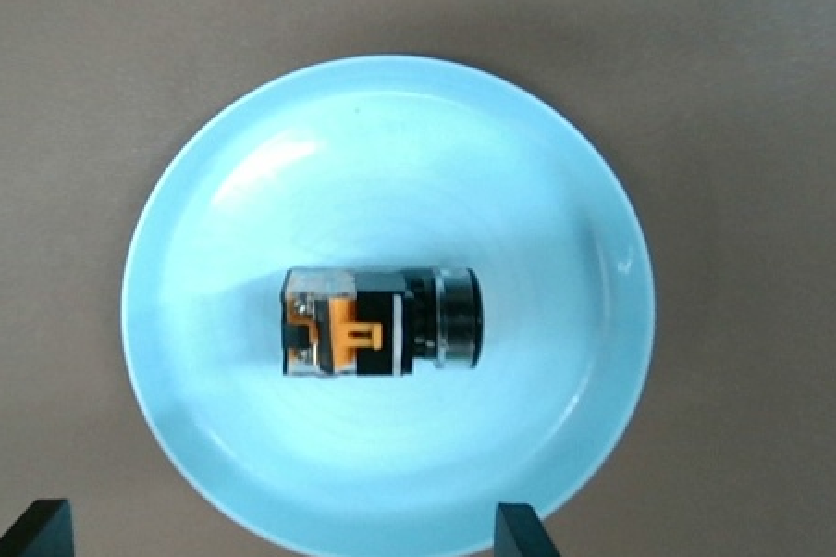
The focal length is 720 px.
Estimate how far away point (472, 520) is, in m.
0.274
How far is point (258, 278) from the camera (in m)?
0.264
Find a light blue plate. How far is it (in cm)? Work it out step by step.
Location: (368, 160)
Opposite edges: (156, 434), (618, 184)
Span in pixels = √((618 − 156)² + (434 − 184)²) = 525 px
Physical span ≈ 18.5 cm
Depth = focal length × physical span / span in pixels = 720 × 18.5 / 525 = 25.4 cm
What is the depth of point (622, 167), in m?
0.252
